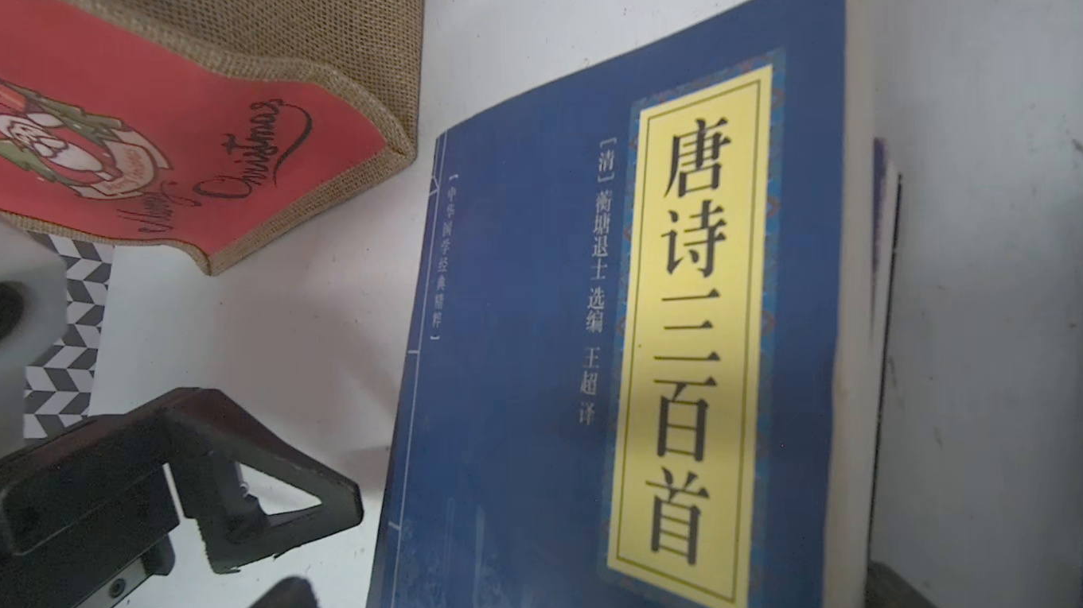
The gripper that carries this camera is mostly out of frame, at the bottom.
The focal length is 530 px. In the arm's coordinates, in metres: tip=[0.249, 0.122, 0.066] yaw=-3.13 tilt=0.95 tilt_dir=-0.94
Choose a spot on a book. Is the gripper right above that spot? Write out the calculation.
Book: pixel (620, 562)
Where the gripper would land: (567, 592)
Gap right in the picture ≈ 0.012 m
Gap up in the picture ≈ 0.007 m
Picture right, in the arm's axes = (cos(yaw), sin(yaw)) = (cos(-3.13), sin(-3.13)) = (-1.000, -0.012)
Picture up, in the arm's axes = (-sin(yaw), cos(yaw)) = (0.012, -1.000)
Move = gap right * picture right + gap up * picture up = 0.012 * (-1.000, -0.012) + 0.007 * (0.012, -1.000) = (-0.012, -0.007) m
Target = tip + move = (0.249, 0.122) + (-0.012, -0.007) = (0.237, 0.115) m
Length of the move = sqrt((-0.012)^2 + (-0.007)^2) = 0.014 m
Lined up (within 0.02 m)? 0.014 < 0.02, so yes
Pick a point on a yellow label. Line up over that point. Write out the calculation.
Yellow label: pixel (683, 466)
Where the gripper would land: (567, 592)
Gap right in the picture ≈ 0.025 m
Gap up in the picture ≈ 0.022 m
Picture right, in the arm's axes = (cos(yaw), sin(yaw)) = (cos(-3.13), sin(-3.13)) = (-1.000, -0.012)
Picture up, in the arm's axes = (-sin(yaw), cos(yaw)) = (0.012, -1.000)
Move = gap right * picture right + gap up * picture up = 0.025 * (-1.000, -0.012) + 0.022 * (0.012, -1.000) = (-0.025, -0.022) m
Target = tip + move = (0.249, 0.122) + (-0.025, -0.022) = (0.224, 0.100) m
Length of the move = sqrt((-0.025)^2 + (-0.022)^2) = 0.033 m
Already lined up (within 0.02 m)? 0.033 >= 0.02, so no
